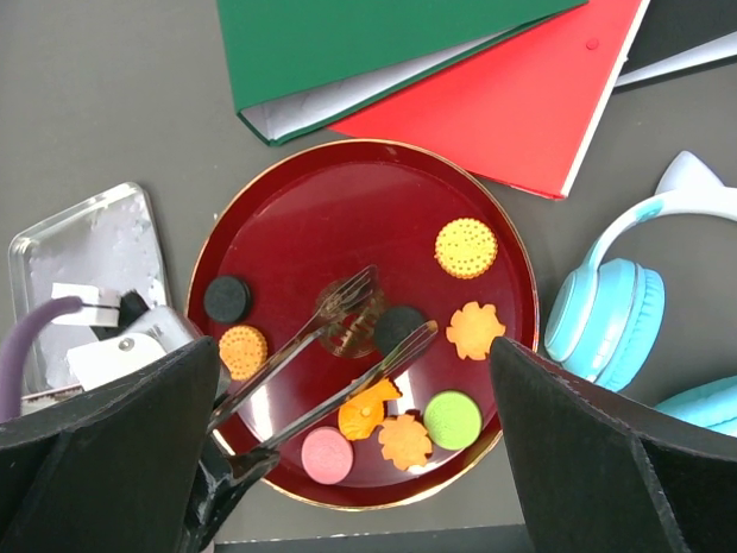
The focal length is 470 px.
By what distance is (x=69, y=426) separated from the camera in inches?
3.00

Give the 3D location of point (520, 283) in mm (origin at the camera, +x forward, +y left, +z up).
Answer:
(361, -117, -6)

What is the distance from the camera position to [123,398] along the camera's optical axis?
91 millimetres

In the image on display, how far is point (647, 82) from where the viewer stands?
367mm

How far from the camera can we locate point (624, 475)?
0.074 m

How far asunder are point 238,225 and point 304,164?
85 millimetres

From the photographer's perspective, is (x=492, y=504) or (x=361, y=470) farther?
(x=361, y=470)

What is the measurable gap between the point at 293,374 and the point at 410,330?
0.372 feet

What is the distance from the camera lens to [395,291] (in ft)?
1.287

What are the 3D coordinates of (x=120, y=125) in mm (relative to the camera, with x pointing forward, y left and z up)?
(506, 272, 166)

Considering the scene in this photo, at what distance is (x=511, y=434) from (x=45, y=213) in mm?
571

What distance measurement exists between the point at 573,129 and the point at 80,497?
36.5cm

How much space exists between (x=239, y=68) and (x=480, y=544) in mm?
430

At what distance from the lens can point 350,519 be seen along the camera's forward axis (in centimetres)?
37.8

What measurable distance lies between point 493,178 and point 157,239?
12.87 inches

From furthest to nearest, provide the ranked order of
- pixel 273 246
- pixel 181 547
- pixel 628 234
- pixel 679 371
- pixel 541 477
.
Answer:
pixel 273 246 → pixel 628 234 → pixel 679 371 → pixel 181 547 → pixel 541 477

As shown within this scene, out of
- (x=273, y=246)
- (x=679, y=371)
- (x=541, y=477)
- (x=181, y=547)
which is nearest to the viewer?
(x=541, y=477)

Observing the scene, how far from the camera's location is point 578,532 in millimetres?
89

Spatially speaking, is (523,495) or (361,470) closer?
(523,495)

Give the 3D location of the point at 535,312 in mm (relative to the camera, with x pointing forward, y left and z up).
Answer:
(342, -123, -26)

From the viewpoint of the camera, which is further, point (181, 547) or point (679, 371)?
point (679, 371)

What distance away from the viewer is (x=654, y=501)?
0.066 meters

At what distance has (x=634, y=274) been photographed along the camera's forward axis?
289 mm
